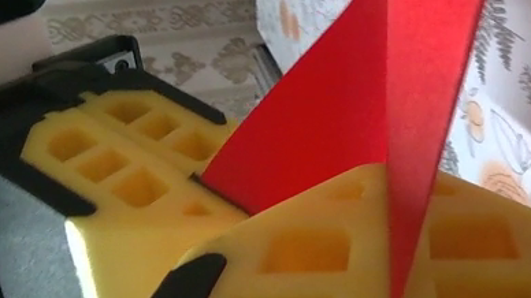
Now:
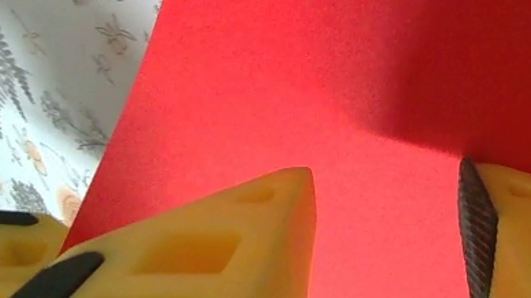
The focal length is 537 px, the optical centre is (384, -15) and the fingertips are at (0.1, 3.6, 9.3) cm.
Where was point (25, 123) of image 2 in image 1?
[480, 85]
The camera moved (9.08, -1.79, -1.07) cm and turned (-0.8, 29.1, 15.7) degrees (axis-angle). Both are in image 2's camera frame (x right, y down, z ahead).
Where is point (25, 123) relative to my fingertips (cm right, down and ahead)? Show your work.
Match in image 1: (480, 85)
Lens distortion: small
Corrected for the turn = (480, 85) rotated by (0.8, -29.1, -15.7) degrees = (227, 88)
Shift in x = 227 − 25 = 202 px
Pixels from centre = 227 − 384 = -157 px
Depth = (focal length × move right − pixels from centre × move ahead) / shift = (537 × 9.08 − (-157) × (-1.07)) / 202 = (4875.96 − 167.99) / 202 = 4707.97 / 202 = 23.3 cm
Right of the camera ≈ -15.8 cm
Down from the camera ≈ 6.1 cm
From the fingertips = (right, down, depth) − fingertips = (-15.8, 6.1, 23.3) − (0.1, 3.6, 9.3) = (-15.9, 2.5, 14.0) cm
If I closed now, would that point be between the fingertips? no
